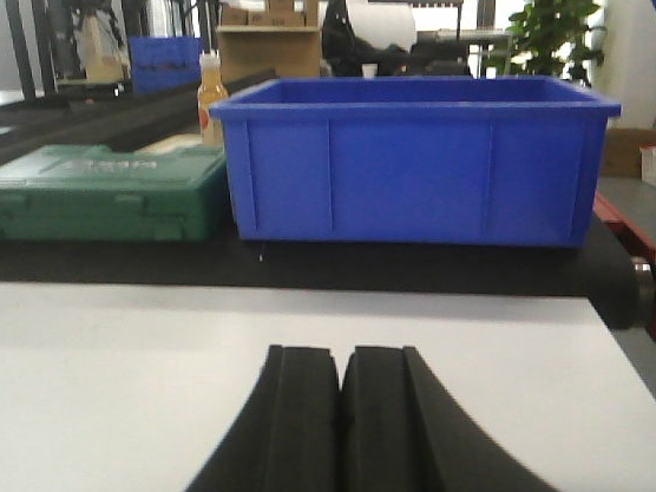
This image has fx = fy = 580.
**Give an estimate of the distance between the spot at <207, 274> and the spot at <559, 287>. (in cm)**
Roughly 42.8 cm.

**Which is at a greater distance from the camera, the spot at <616, 273> or the spot at <400, 395>?**
The spot at <616, 273>.

**What is the distance between the camera and the spot at <361, 151> (cm)?**
Roughly 70.1 cm.

**I need the actual distance from the spot at <376, 393> to the spot at <361, 151>, not the on-screen one. (in cm)**
Roughly 61.7 cm.

**How far away does the spot at <452, 155> sit from the point where this was shot (cm)?**
Roughly 68.1 cm.

